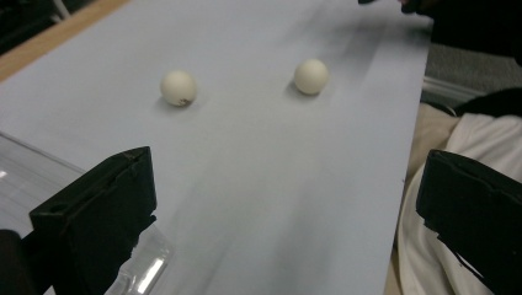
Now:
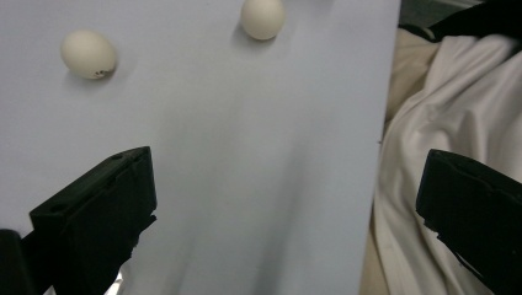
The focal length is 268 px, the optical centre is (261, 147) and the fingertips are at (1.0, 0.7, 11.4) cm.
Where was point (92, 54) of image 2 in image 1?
[181, 87]
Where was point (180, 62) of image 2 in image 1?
[242, 102]
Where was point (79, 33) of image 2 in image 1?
[177, 72]
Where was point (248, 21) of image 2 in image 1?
[299, 78]
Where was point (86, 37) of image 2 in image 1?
[181, 75]
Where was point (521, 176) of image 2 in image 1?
out of view
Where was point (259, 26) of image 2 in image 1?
[306, 82]
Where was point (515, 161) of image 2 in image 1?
out of view
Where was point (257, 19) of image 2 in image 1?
[306, 76]
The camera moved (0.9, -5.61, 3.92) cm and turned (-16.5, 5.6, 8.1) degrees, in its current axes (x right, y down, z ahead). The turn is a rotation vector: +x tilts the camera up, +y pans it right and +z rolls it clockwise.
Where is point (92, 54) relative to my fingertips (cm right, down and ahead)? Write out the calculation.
Match in image 1: (181, 87)
Lens distortion: small
With the camera's turn undone = (181, 87) rotated by (16.5, -5.6, -8.1) degrees = (126, 10)
Shift in y = 10 - 54 = -44 px
Pixels from centre = 10 - 147 = -137 px
Depth = (focal length · move down - pixels from centre · move ahead) / shift = (268 · (-5.61) - (-137) · 3.92) / (-44) = (-1503.48 - (-537.04)) / (-44) = -966.44 / (-44) = 22.0 cm
Right of the camera = (x - centre x) · depth / focal length = (92 - 261) · 22.0 / 268 = -13.9 cm
Down from the camera = (y - centre y) · depth / focal length = (54 - 147) · 22.0 / 268 = -7.6 cm
From the fingertips = (right, down, depth) - fingertips = (-13.9, -7.6, 22.0) - (1.0, 0.7, 11.4) = (-14.9, -8.3, 10.6) cm
If I closed now, would that point be between the fingertips? no
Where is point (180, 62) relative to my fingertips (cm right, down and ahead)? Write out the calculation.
Match in image 1: (242, 102)
Lens distortion: small
With the camera's turn undone = (242, 102) rotated by (16.5, -5.6, -8.1) degrees = (199, 21)
Shift in y = 21 - 62 = -41 px
Pixels from centre = 21 - 147 = -126 px
Depth = (focal length · move down - pixels from centre · move ahead) / shift = (268 · (-5.61) - (-126) · 3.92) / (-41) = (-1503.48 - (-493.92)) / (-41) = -1009.56 / (-41) = 24.6 cm
Right of the camera = (x - centre x) · depth / focal length = (180 - 261) · 24.6 / 268 = -7.4 cm
Down from the camera = (y - centre y) · depth / focal length = (62 - 147) · 24.6 / 268 = -7.8 cm
From the fingertips = (right, down, depth) - fingertips = (-7.4, -7.8, 24.6) - (1.0, 0.7, 11.4) = (-8.4, -8.5, 13.2) cm
If I closed now, would that point be between the fingertips? no
